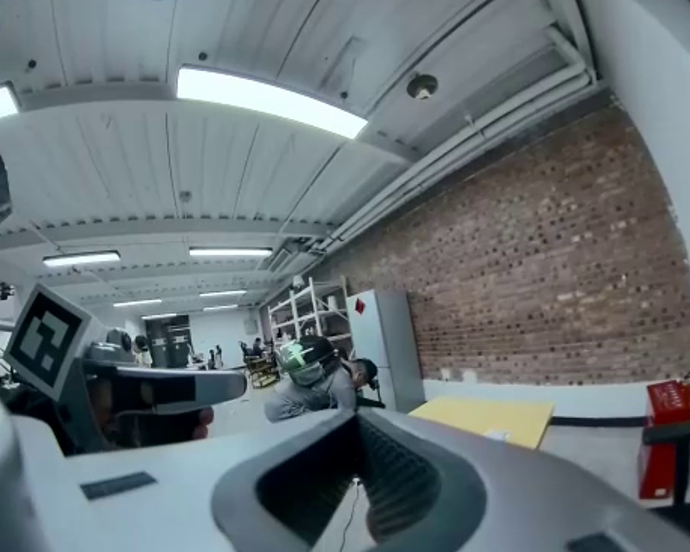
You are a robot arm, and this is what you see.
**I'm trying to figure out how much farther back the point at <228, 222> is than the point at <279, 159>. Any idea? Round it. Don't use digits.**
Seventy-five centimetres

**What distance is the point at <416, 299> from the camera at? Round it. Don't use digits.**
Two hundred forty-nine centimetres

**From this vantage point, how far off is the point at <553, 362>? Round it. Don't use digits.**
One hundred thirty centimetres

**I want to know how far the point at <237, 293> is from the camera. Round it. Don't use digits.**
Four hundred ninety-one centimetres

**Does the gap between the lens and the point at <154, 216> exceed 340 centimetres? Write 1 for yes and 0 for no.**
0

